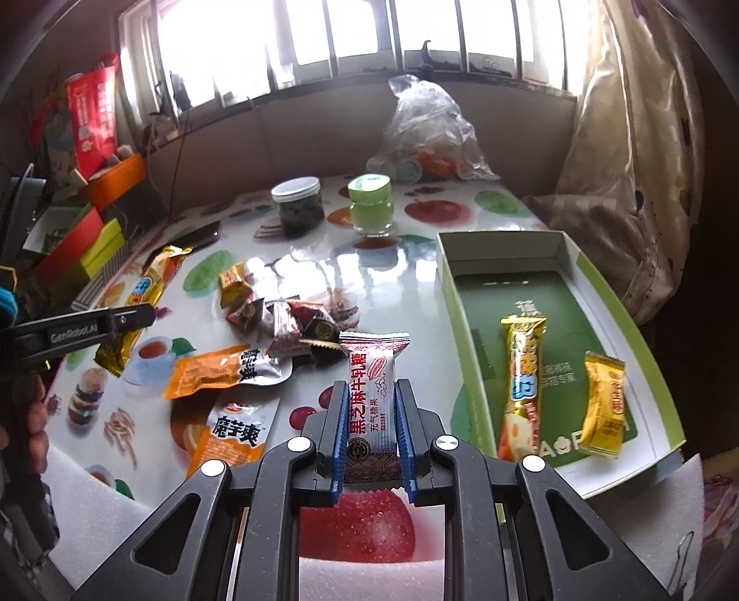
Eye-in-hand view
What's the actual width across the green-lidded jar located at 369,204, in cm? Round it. 5 centimeters
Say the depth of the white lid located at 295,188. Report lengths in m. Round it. 0.35 meters
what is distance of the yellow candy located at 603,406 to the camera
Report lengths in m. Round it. 0.13 meters
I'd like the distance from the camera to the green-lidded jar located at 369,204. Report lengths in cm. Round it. 32 centimeters
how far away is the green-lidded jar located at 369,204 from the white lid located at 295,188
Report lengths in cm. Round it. 11 centimeters
